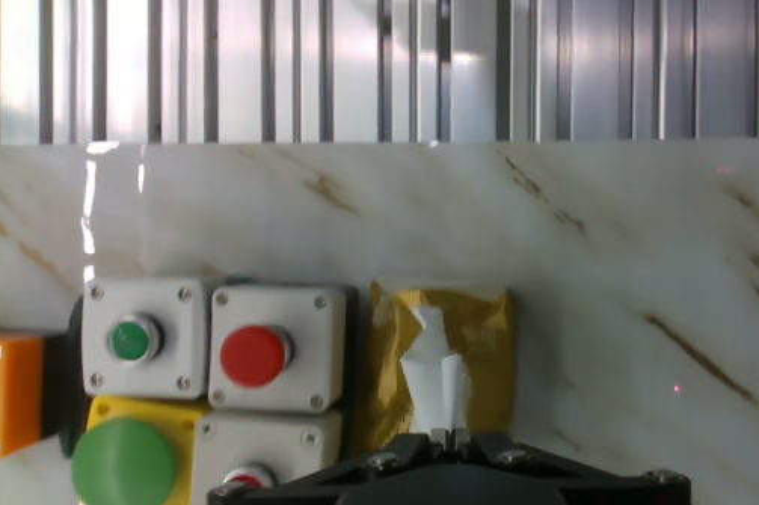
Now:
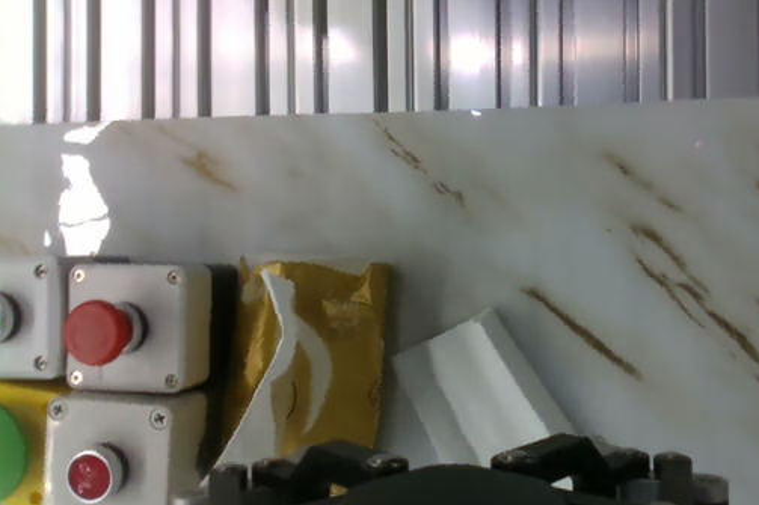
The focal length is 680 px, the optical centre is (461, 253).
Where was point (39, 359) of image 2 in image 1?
[182, 379]
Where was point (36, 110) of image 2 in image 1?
[150, 126]
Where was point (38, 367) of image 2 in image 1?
[181, 386]
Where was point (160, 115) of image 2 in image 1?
[281, 136]
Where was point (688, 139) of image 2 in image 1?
out of view
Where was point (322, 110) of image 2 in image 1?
[443, 130]
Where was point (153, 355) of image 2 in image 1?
[299, 376]
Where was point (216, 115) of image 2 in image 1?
[338, 139]
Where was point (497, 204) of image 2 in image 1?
[617, 232]
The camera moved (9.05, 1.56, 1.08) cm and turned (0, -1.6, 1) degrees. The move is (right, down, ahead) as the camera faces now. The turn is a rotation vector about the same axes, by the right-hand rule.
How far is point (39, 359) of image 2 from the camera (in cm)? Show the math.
Match in image 1: (182, 379)
Lens distortion: small
With the camera's turn undone = (182, 379) rotated by (0, 1.6, -1) degrees = (206, 382)
Disparity in x = 206 − 39 = 167 px
Pixels from centre = 206 − 461 = -255 px
Depth = (focal length × move right − pixels from centre × move ahead) / disparity = (680 × 9.05 − (-255) × 1.08) / 167 = (6154 − (-275.4)) / 167 = 6429.4 / 167 = 38.5 cm
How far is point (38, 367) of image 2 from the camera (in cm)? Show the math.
Match in image 1: (181, 386)
Lens distortion: small
With the camera's turn undone = (181, 386) rotated by (0, 1.6, -1) degrees = (205, 389)
Disparity in x = 205 − 38 = 167 px
Pixels from centre = 205 − 461 = -256 px
Depth = (focal length × move right − pixels from centre × move ahead) / disparity = (680 × 9.05 − (-256) × 1.08) / 167 = (6154 − (-276.48)) / 167 = 6430.48 / 167 = 38.5 cm
